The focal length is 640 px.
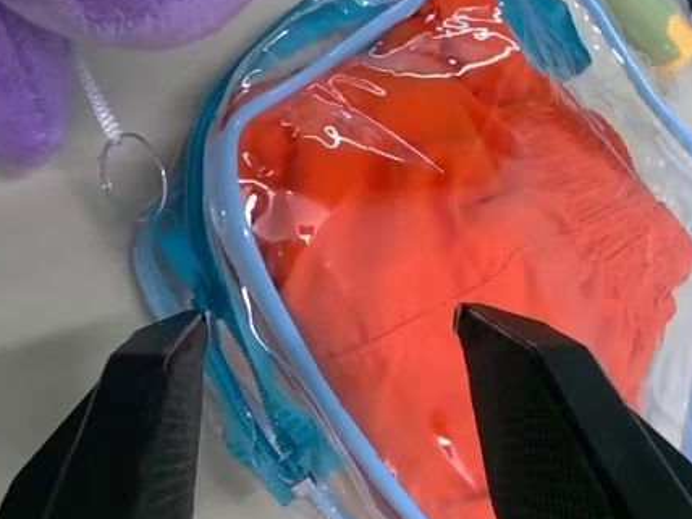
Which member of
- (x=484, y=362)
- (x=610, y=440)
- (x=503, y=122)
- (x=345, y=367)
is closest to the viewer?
(x=610, y=440)

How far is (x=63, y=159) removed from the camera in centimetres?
15.5

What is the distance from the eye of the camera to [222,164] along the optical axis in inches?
5.17

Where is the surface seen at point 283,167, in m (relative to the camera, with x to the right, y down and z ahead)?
(-0.014, -0.021, 0.143)

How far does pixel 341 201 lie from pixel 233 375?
50 millimetres

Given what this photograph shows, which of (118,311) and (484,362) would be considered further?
(118,311)

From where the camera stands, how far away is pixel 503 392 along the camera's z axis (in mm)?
87

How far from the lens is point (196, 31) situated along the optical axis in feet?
0.36

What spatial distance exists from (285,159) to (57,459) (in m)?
0.09

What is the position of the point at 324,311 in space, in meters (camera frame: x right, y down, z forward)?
(-0.005, 0.012, 0.143)

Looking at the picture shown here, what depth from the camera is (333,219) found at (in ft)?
0.50

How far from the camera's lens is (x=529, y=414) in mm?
77

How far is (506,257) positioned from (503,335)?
10.2cm

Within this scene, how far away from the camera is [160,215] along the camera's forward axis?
14.8 cm

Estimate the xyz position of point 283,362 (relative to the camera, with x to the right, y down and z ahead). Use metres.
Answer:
(-0.013, 0.021, 0.128)

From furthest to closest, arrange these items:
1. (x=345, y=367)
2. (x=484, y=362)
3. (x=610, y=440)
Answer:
1. (x=345, y=367)
2. (x=484, y=362)
3. (x=610, y=440)

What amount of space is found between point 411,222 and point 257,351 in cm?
5.9

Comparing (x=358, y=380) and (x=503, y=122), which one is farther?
(x=503, y=122)

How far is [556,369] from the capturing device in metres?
0.07

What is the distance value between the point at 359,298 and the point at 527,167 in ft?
0.28

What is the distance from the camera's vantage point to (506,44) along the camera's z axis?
20.2cm

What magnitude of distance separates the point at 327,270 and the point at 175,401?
0.07 meters

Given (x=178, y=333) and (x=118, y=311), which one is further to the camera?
(x=118, y=311)
